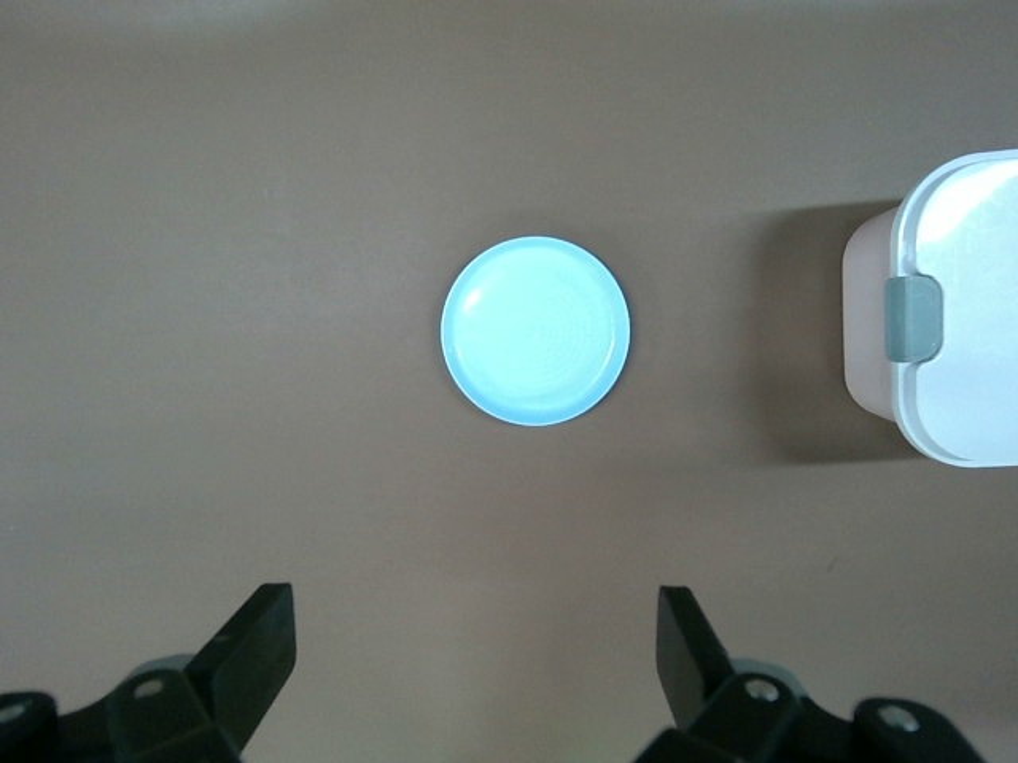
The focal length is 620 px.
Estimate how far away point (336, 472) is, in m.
0.649
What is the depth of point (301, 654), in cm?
67.2
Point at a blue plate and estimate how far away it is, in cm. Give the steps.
Position in the image: (535, 317)
Edge pixels: (441, 331), (629, 331)
Size in the image = 629 - 441 = 188 px
Actual size ≈ 18.6 cm
Depth = focal length × actual size / size in the image = 620 × 18.6 / 188 = 61.3 cm
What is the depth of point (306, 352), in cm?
63.6
